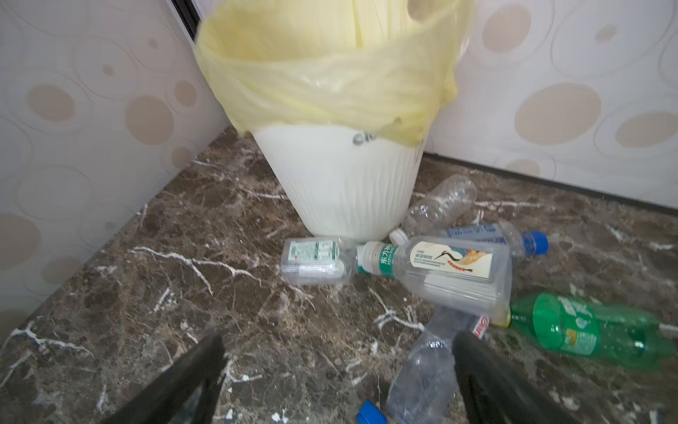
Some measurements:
With y measured downward from the top of the image, whose center has the lower y number, the blue-capped bottle at column 513, row 239 or the green bottle at column 586, row 327?
the blue-capped bottle
If the aim is to nudge the green bottle at column 586, row 327 so it ends up nearer the small square bottle at column 315, row 260, should the gripper contact the green bottle at column 586, row 327 on its right or left side from the camera's perspective?
right
Which is horizontally closer to the right edge of the image, the small square bottle at column 315, row 260 or the green bottle at column 586, row 327?
the green bottle
Sweeping your eyes across from the left edge, would the blue-capped bottle at column 513, row 239 be seen after or before the midpoint?
after
